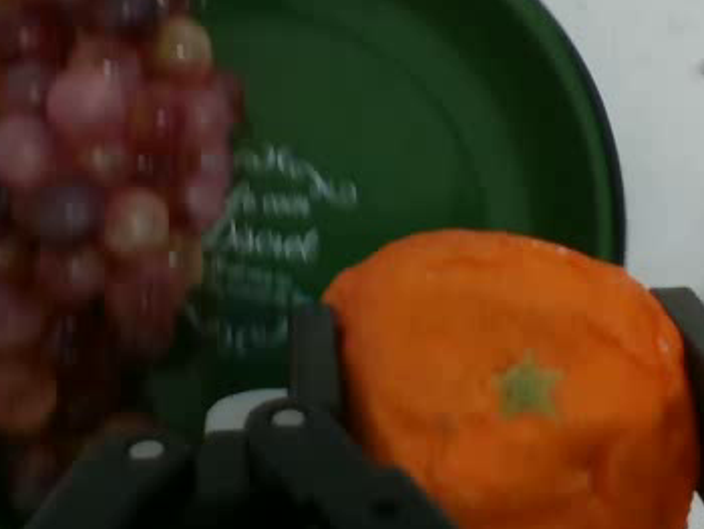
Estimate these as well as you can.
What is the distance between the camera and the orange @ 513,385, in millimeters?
163mm

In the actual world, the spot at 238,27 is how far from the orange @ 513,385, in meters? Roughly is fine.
0.25m

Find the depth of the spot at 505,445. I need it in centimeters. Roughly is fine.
16cm

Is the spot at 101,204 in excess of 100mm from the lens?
yes

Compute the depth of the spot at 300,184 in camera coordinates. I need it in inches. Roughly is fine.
15in

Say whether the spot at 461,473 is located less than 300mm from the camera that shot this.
yes

